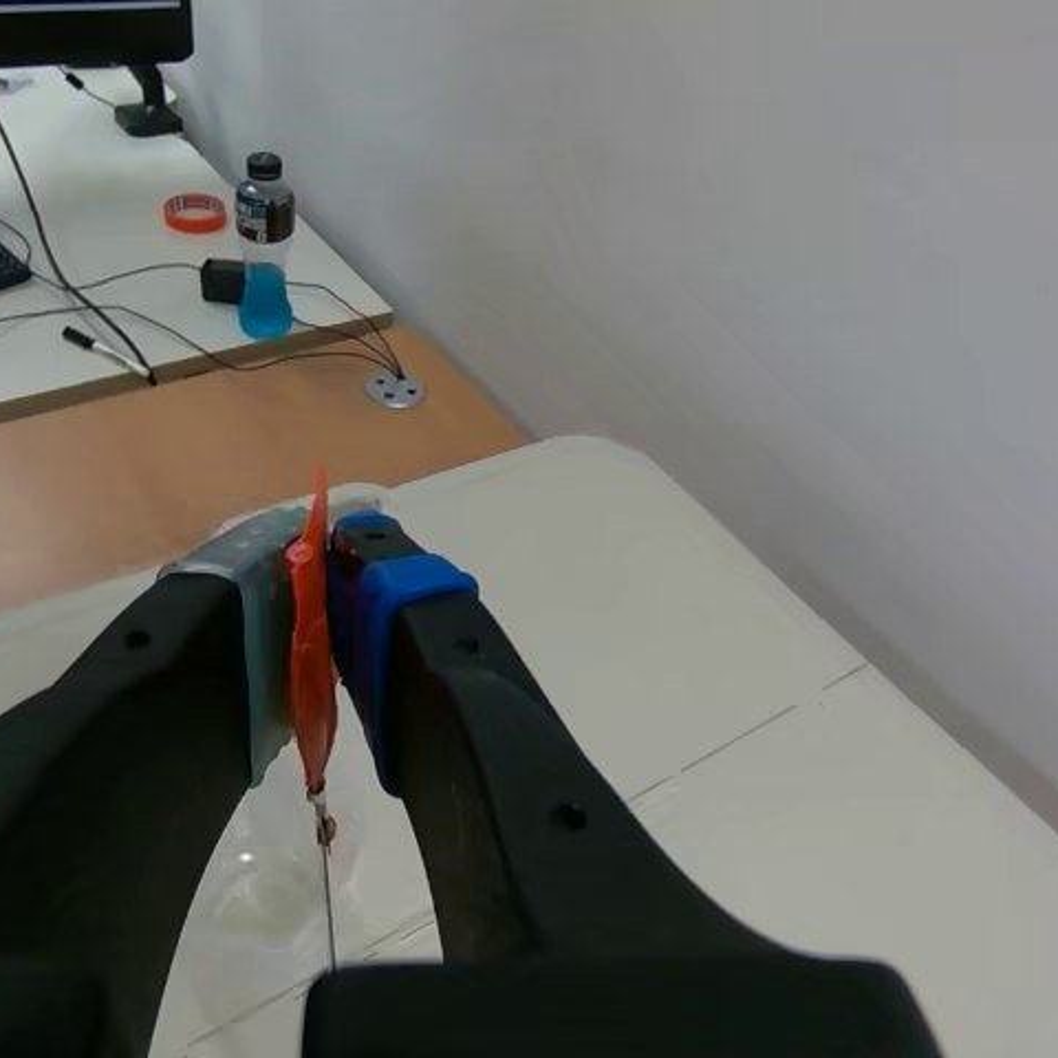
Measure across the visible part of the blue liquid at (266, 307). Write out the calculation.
Actual span ≈ 9.2 cm
Edge pixels: (266, 265), (266, 338)
Span in the image = 338 - 265 = 73 px
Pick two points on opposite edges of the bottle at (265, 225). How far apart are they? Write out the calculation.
Actual span ≈ 22.8 cm
Edge pixels: (265, 153), (265, 338)
Span in the image = 338 - 153 = 185 px
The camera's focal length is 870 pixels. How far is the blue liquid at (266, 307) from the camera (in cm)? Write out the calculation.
Depth = focal length × actual span / span in the image = 870 × 9.2 / 73 = 109.6 cm
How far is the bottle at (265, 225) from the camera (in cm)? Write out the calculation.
Depth = focal length × actual span / span in the image = 870 × 22.8 / 185 = 107.2 cm
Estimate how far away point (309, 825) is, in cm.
45.2
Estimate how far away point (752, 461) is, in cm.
77.3
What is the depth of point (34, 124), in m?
1.47
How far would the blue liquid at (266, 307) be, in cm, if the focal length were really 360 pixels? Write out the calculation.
Depth = focal length × actual span / span in the image = 360 × 9.2 / 73 = 45.4 cm
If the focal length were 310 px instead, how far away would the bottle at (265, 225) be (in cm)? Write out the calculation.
Depth = focal length × actual span / span in the image = 310 × 22.8 / 185 = 38.2 cm
